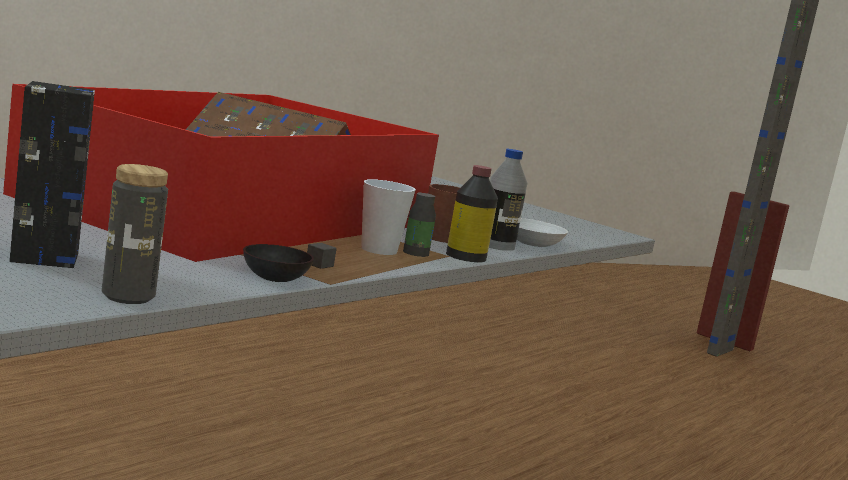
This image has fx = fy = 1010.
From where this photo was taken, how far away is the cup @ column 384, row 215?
1.56 m.
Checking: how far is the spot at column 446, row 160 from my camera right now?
Close to 4.71 m.
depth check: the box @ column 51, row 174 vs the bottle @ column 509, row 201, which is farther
That would be the bottle.
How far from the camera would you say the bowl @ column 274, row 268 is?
The bowl @ column 274, row 268 sits about 1.30 m away.
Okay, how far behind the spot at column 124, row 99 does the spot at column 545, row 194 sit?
3.34 m farther.
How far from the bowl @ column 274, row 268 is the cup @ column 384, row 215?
It comes to 0.30 m.
